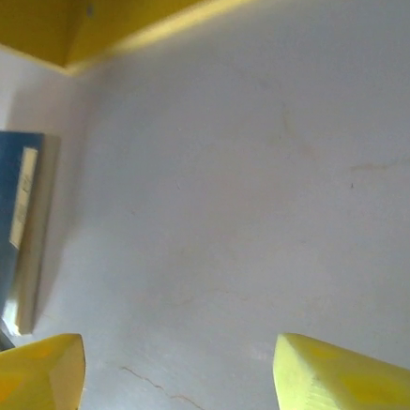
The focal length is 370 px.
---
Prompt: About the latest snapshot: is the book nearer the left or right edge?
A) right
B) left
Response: B

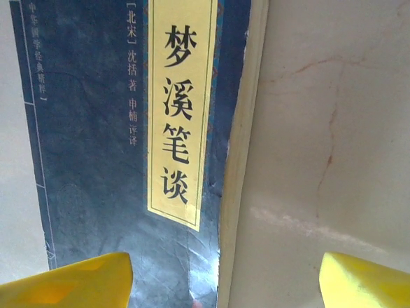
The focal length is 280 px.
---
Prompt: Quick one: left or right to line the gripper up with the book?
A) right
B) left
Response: B

